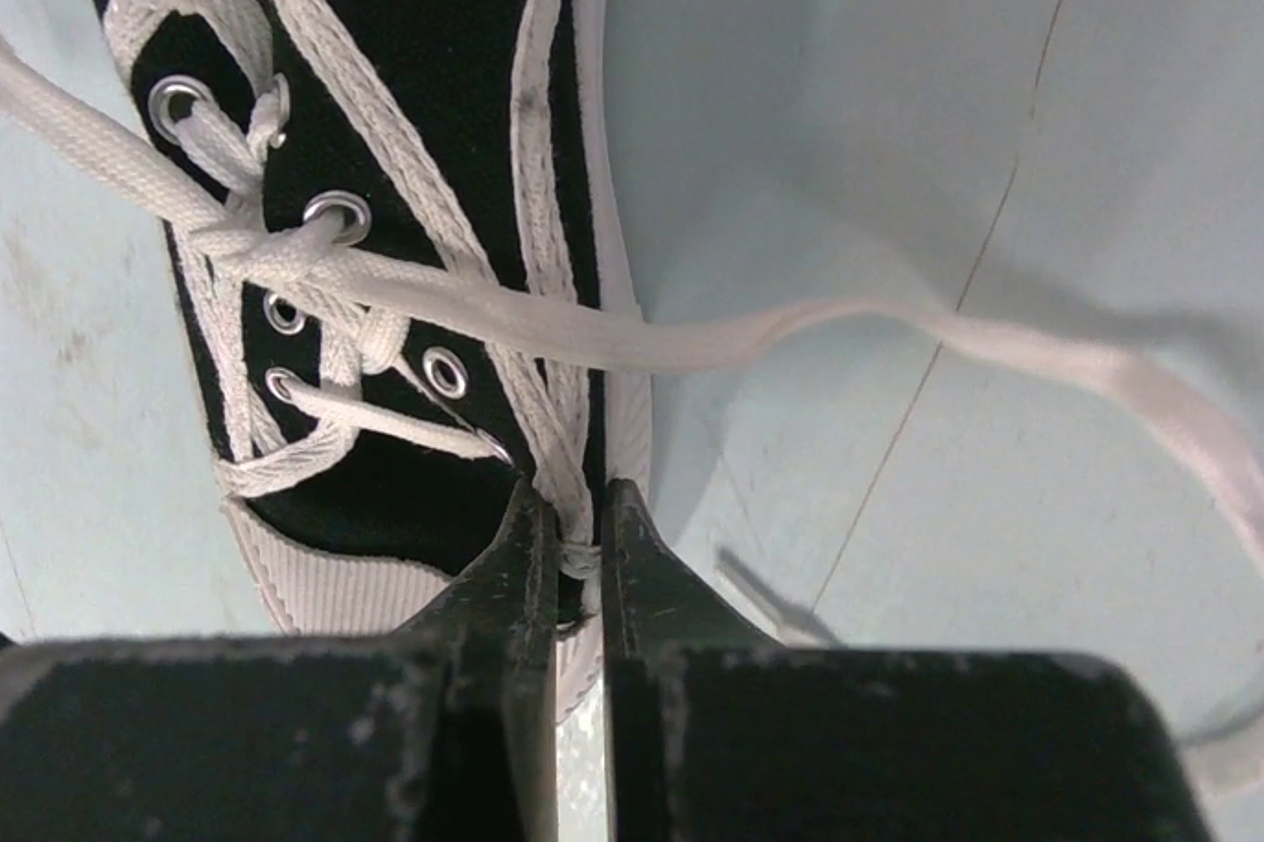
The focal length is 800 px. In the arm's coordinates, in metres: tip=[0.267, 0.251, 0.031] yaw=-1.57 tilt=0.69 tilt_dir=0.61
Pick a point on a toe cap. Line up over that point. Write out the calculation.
Toe cap: at (349, 594)
Spot straight below the gripper: (631, 449)
Error right in the picture ≈ -0.043 m
Error up in the picture ≈ -0.021 m
Picture right, in the arm's axes = (cos(yaw), sin(yaw)) = (cos(-1.57), sin(-1.57)) = (0.001, -1.000)
Picture up, in the arm's axes = (-sin(yaw), cos(yaw)) = (1.000, 0.001)
Move = error right · picture right + error up · picture up = -0.043 · (0.001, -1.000) + (-0.021) · (1.000, 0.001) = (-0.021, 0.043) m
New position = tip + move = (0.267, 0.251) + (-0.021, 0.043) = (0.246, 0.294) m
Distance to move = √((-0.021)² + 0.043²) = 0.048 m
Lined up before the move (within 0.02 m)? 0.048 ≥ 0.02, so no
